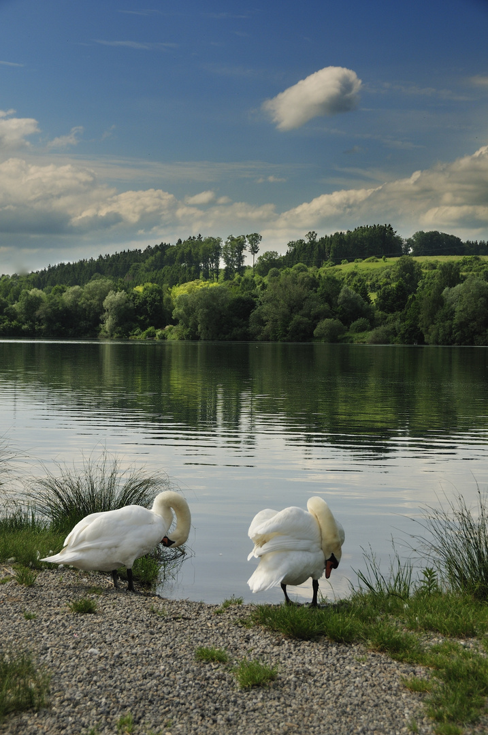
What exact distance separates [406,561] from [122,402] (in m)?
24.3

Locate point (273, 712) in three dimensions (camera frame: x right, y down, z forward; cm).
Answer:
(22, 264, 502)

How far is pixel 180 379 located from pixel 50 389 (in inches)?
433

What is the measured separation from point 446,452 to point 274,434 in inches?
244

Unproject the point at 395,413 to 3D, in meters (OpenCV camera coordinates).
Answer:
(7.05, 2.14, 30.69)

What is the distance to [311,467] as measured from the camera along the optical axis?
1819 centimetres

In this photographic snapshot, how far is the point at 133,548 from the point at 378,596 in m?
3.00

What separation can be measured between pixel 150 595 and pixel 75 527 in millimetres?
1423

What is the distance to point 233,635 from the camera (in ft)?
21.6

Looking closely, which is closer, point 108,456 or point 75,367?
point 108,456

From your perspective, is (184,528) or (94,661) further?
(184,528)

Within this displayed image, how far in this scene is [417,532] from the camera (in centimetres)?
1228

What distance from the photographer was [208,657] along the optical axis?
589cm

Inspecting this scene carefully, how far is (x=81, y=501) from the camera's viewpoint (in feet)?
36.1

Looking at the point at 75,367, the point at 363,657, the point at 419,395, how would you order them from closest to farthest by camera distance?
the point at 363,657 < the point at 419,395 < the point at 75,367

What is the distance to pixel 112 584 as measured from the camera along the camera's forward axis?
28.0 ft

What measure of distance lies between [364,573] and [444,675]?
4.37 meters

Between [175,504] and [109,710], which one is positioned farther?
[175,504]

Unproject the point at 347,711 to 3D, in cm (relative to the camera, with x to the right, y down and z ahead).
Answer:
(79, 263, 503)

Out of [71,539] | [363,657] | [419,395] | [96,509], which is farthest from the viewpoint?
[419,395]

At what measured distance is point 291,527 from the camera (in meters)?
7.24

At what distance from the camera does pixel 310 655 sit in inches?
240

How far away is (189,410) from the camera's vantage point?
30422mm
